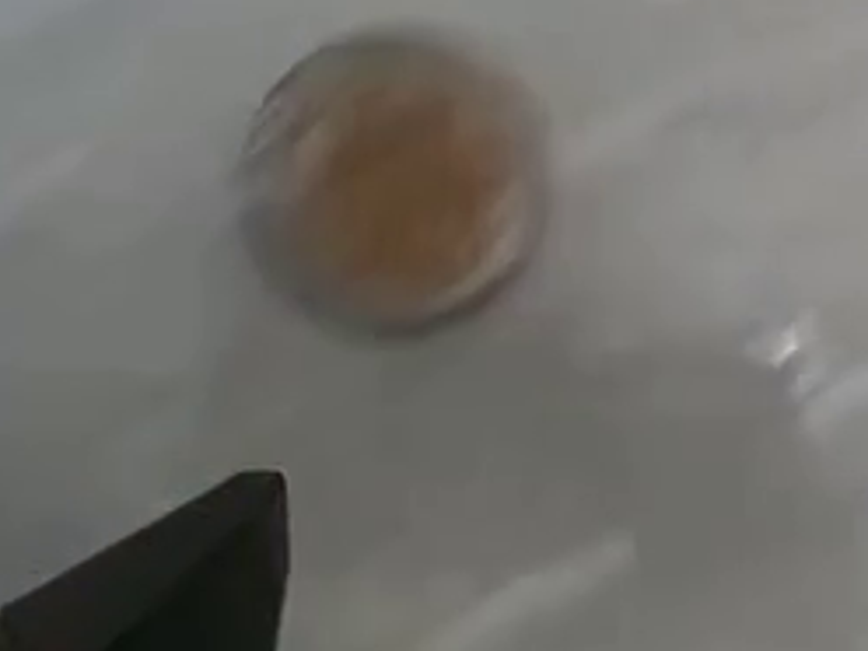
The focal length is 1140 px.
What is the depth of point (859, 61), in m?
0.196
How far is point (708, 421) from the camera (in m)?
0.197
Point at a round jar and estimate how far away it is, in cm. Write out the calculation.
Pixel: (400, 187)
Edge pixels: (239, 182), (544, 182)
Apparent size = 544 - 239 = 305 px
Actual size: about 5.2 cm
Distance from the camera = focal length * actual size / apparent size = 1140 * 5.2 / 305 = 19.4 cm
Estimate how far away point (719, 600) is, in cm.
19.8
